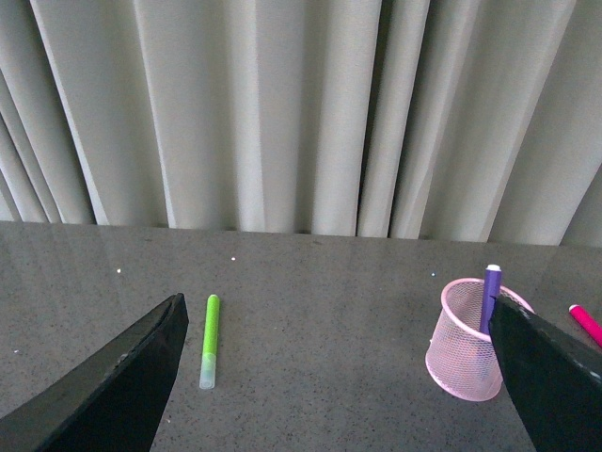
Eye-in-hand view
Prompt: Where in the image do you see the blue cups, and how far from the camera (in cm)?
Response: No blue cups in view

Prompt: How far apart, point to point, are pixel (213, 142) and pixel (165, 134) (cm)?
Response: 7.9 centimeters

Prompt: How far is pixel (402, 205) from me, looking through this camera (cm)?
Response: 64.1 centimeters

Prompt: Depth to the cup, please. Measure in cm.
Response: 36.0 centimeters

